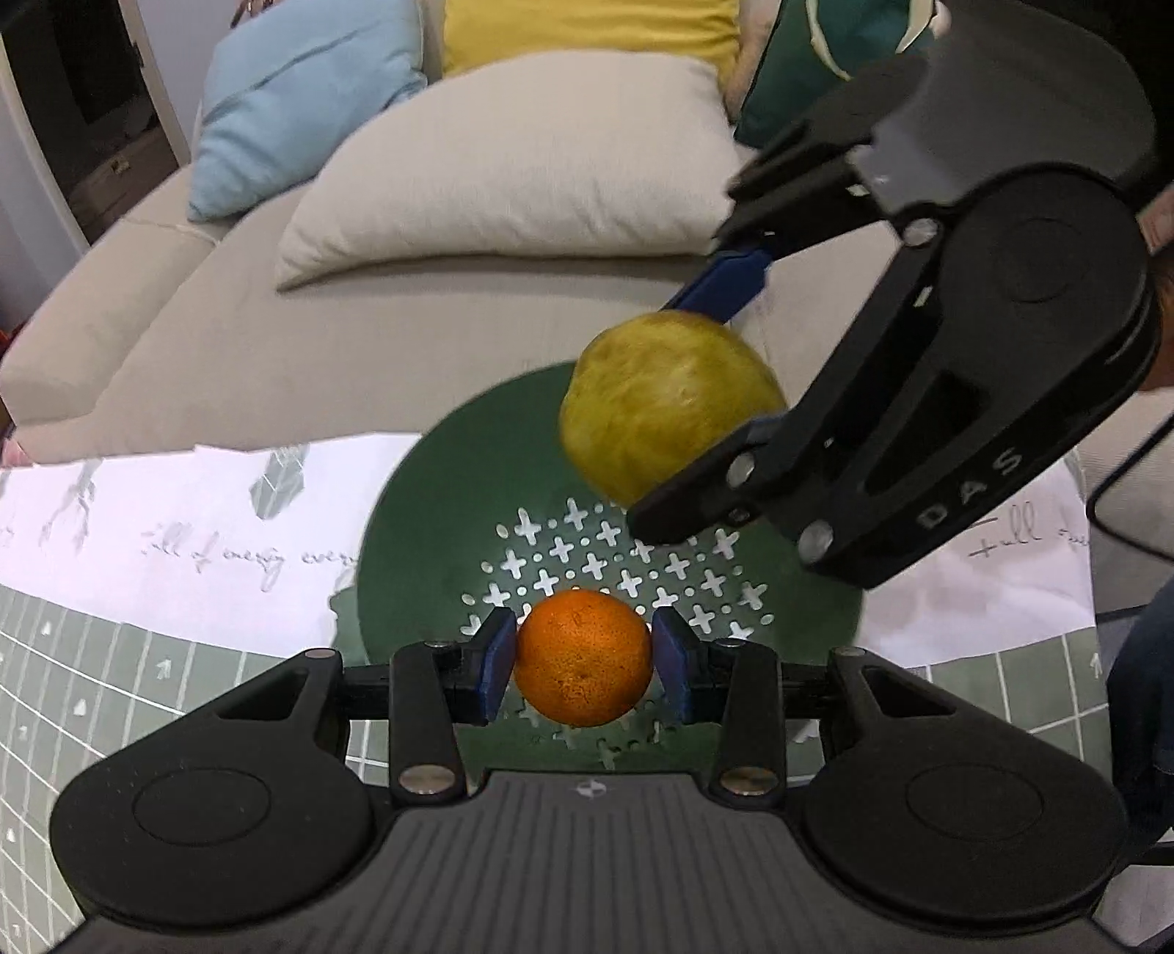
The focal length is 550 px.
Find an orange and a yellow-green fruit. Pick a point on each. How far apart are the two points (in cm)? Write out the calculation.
Orange: pixel (585, 647), depth ≈ 14.6 cm
Yellow-green fruit: pixel (662, 385), depth ≈ 14.0 cm
Offset across the image ≈ 7.3 cm
Depth offset = 14.6 - 14.0 = 0.6 cm
Distance = sqrt(offset across the image^2 + depth offset^2) = sqrt(7.3^2 + 0.6^2) = 7.3 cm
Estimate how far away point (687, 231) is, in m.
0.365
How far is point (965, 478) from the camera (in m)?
0.069
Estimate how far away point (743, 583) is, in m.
0.265
